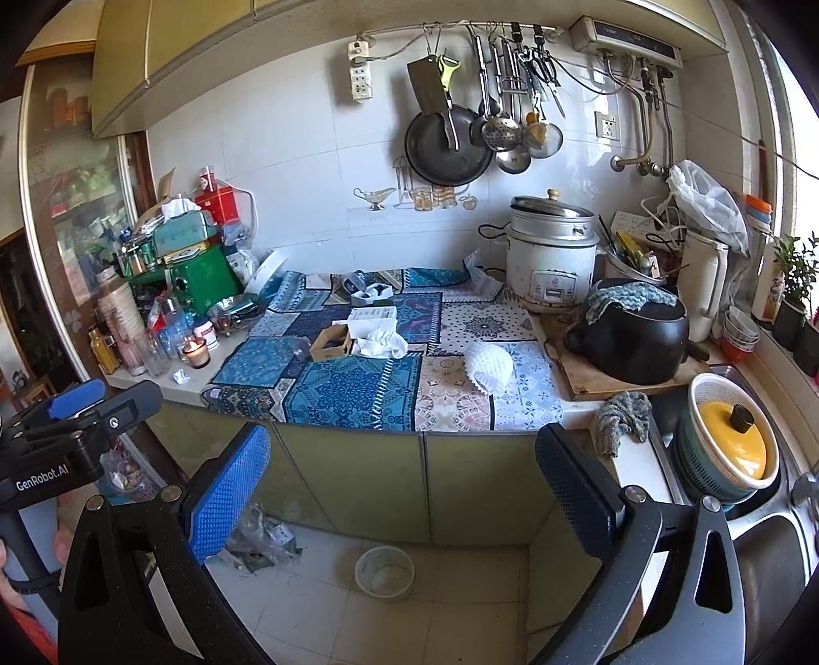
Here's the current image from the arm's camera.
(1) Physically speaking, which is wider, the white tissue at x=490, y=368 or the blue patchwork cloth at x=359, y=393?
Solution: the blue patchwork cloth
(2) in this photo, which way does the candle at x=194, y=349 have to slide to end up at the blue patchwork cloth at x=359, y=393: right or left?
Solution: right
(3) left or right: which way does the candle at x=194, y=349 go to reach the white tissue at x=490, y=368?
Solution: right
